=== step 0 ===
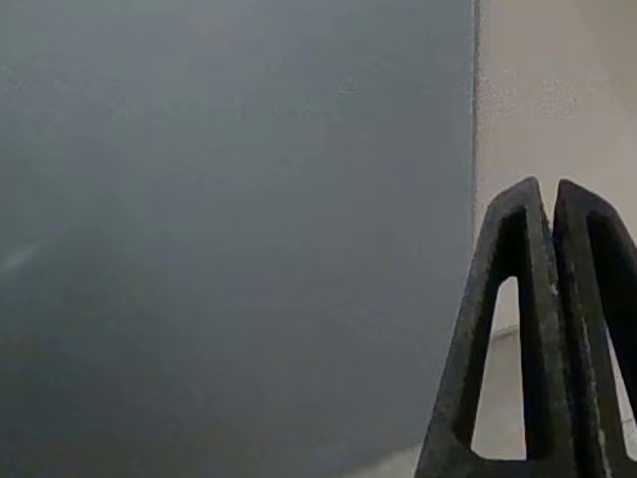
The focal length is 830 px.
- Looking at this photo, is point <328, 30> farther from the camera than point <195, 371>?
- No
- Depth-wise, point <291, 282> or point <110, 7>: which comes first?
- Point <110, 7>
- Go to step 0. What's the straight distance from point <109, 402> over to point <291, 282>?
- 21.0 cm
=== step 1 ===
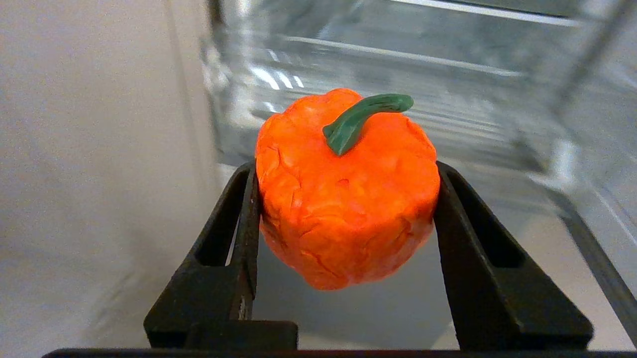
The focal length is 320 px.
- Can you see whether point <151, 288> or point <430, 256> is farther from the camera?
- Point <151, 288>
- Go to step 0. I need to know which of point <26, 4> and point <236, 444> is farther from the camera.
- Point <236, 444>
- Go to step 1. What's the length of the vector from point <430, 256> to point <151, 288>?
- 88.7 cm
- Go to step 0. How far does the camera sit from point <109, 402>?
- 86.7 cm
